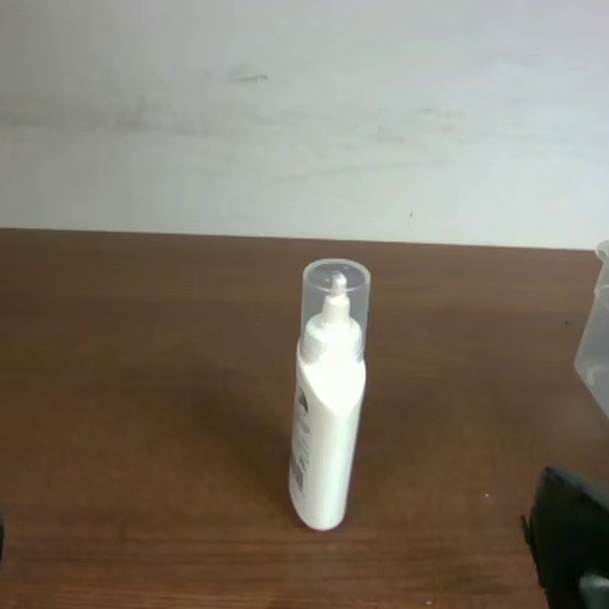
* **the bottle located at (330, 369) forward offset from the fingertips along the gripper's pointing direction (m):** 0.137
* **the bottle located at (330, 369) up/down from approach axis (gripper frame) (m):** 0.061 down
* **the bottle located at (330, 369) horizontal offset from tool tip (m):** 0.027 to the right
